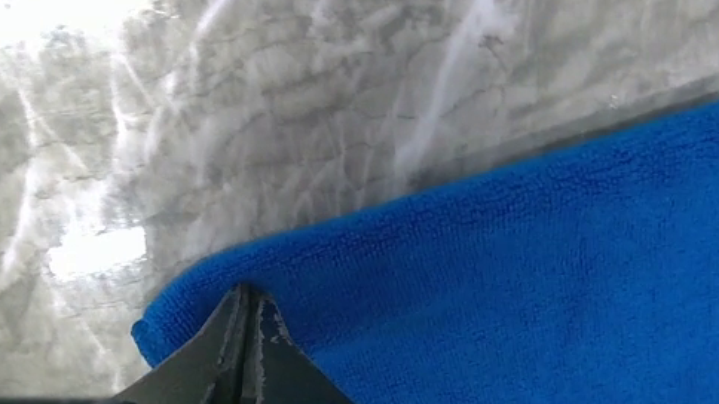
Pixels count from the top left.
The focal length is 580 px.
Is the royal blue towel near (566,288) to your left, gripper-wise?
no
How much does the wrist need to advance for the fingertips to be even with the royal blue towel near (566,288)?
around 0.007 m
